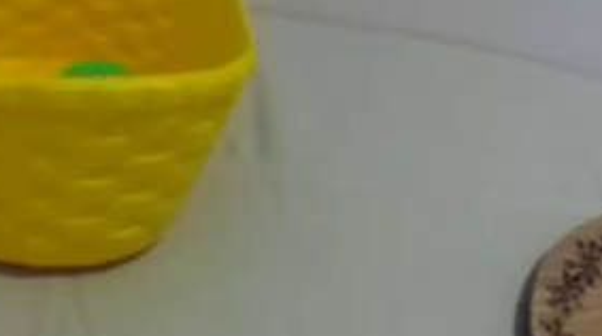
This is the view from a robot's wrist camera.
Input: How far off is the spot at <41, 128> from whoever took this picture?
Output: approx. 13.2 inches
Input: How far is the spot at <209, 173> from me, looking through this camera?
Output: approx. 20.0 inches
Input: Need to know how much deeper the spot at <503, 141> is than the spot at <22, 177>.
Output: approx. 10.6 inches
Input: Compared with the spot at <86, 192>, is the spot at <166, 66> closer to the camera? Return a boolean.
Output: false
